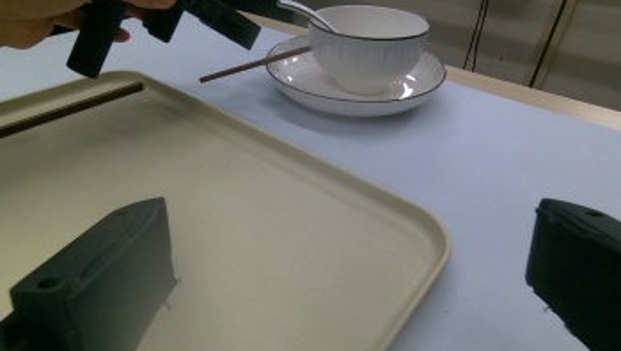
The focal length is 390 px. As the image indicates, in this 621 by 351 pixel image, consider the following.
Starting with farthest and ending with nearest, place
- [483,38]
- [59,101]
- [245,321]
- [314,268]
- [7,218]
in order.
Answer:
[483,38], [59,101], [7,218], [314,268], [245,321]

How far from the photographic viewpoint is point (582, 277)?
3.10 inches

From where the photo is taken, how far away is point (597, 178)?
294 millimetres

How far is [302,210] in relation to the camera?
25.2 centimetres

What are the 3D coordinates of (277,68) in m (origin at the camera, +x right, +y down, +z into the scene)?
(-0.033, -0.109, 0.397)

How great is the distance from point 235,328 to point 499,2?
4.820ft

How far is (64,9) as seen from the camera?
267 mm

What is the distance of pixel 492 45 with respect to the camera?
54.42 inches

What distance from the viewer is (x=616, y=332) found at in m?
0.073

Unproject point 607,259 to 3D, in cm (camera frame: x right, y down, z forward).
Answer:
(5.8, 1.6, 7.3)

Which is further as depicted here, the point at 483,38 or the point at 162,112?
the point at 483,38

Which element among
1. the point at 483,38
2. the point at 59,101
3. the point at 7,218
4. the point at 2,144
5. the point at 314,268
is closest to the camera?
the point at 314,268

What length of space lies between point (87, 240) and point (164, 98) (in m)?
0.329

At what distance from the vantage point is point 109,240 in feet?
0.229

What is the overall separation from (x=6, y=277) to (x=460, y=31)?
1510mm

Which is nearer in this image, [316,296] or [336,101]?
[316,296]

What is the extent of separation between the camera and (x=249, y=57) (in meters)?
0.476

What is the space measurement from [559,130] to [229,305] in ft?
1.081

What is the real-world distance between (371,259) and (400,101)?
164 mm

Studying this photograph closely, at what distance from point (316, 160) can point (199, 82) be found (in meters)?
0.201

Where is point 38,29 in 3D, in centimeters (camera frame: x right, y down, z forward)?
(-19.3, -10.3, 27.5)

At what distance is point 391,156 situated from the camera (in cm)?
31.0

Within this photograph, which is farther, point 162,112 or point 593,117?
point 593,117
